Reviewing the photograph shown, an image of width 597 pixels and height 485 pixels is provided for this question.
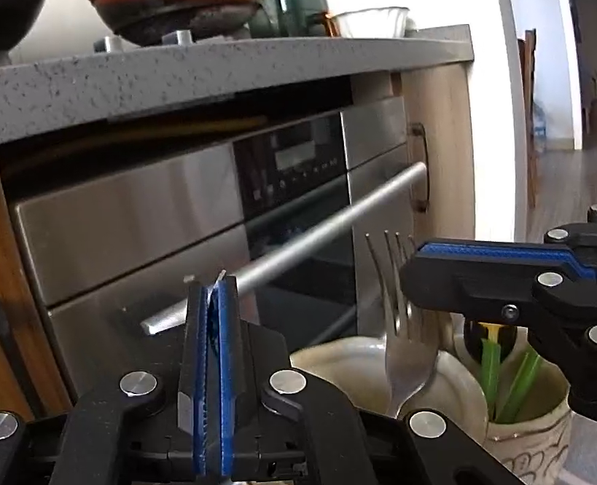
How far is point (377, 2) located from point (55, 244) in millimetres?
1061

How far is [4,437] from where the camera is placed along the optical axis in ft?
0.20

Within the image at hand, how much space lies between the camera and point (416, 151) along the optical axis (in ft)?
2.42

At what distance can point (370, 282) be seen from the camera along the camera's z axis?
0.65 m

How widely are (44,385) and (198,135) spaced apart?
0.26 m

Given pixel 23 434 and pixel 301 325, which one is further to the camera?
pixel 301 325

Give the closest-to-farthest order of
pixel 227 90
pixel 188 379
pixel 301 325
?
1. pixel 188 379
2. pixel 227 90
3. pixel 301 325

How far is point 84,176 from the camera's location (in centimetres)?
28.9

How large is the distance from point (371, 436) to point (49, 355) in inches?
10.58

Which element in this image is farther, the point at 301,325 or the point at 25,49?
the point at 25,49

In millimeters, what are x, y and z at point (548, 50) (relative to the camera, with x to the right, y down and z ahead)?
(2001, -1359, 2848)

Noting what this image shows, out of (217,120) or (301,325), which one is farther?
(301,325)

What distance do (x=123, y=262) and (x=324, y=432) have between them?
0.28 m

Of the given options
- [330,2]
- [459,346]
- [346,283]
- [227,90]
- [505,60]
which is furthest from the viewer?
[330,2]

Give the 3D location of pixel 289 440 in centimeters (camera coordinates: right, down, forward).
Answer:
(0.0, 3.5, 7.5)

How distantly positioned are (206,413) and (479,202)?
114.1cm

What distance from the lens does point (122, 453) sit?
65 millimetres

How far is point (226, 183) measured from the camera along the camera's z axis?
1.279 feet

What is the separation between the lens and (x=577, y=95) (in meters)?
2.86

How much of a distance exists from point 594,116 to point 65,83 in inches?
204.40

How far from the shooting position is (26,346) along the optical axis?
0.842 ft

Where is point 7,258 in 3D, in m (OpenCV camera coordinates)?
(-0.181, 0.015, 0.240)

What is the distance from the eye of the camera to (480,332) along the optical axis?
211 mm
